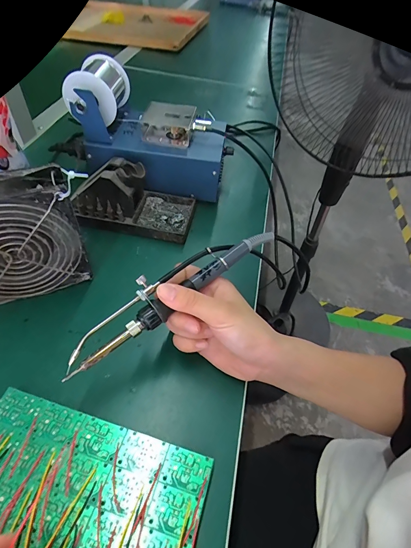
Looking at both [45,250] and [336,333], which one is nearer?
[45,250]

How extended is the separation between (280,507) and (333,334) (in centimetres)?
97.4

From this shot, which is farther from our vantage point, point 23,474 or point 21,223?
point 21,223

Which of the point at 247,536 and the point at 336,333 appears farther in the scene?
the point at 336,333

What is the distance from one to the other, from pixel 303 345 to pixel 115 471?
7.26 inches

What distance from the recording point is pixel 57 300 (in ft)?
1.088

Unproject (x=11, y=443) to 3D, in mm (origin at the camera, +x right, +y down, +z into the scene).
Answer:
(-144, 126, 235)

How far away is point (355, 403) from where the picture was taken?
12.12 inches

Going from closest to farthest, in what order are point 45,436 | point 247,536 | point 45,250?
1. point 45,436
2. point 45,250
3. point 247,536

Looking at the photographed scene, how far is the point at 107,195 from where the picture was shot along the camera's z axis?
1.235 ft

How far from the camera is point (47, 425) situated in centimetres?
24.4

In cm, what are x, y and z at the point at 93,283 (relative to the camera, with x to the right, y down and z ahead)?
(-12.4, 1.1, 35.0)

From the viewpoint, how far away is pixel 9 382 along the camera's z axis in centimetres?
27.7

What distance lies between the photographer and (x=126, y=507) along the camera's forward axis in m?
0.217

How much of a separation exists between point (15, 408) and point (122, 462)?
0.096m

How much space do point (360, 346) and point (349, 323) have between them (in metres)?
0.095

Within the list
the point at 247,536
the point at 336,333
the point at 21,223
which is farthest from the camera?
the point at 336,333

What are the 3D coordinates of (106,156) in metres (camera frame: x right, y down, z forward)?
(-0.131, -0.156, 0.420)

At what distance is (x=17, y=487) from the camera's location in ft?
0.716

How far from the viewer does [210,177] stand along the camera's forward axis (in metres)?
0.416

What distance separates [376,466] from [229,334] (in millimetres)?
287

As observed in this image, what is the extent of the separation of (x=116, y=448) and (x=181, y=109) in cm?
40.1

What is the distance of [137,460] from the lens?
23.5 centimetres
